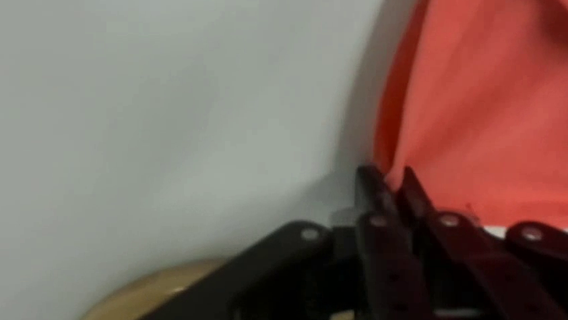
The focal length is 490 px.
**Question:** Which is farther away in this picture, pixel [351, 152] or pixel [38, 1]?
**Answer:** pixel [351, 152]

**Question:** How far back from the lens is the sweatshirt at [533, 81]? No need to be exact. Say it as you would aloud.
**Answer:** one hundred forty-eight millimetres

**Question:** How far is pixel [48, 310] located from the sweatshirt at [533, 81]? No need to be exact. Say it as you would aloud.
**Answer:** one hundred ninety-three millimetres

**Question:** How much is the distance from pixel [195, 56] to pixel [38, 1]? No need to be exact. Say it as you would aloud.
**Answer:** forty-eight millimetres

